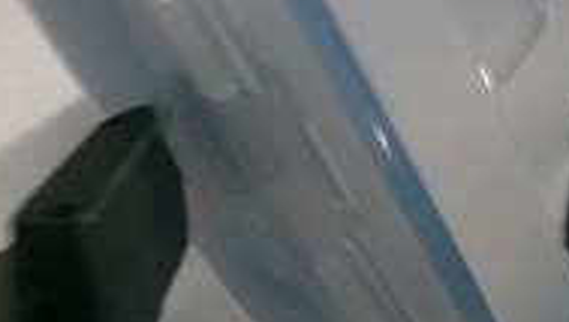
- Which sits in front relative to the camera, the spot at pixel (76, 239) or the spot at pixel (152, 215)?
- the spot at pixel (76, 239)
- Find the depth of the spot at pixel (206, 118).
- 0.096 m
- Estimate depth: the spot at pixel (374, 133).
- 0.084 m
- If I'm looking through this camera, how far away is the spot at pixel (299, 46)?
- 0.080 m
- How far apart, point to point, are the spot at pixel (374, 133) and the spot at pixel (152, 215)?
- 0.034 m
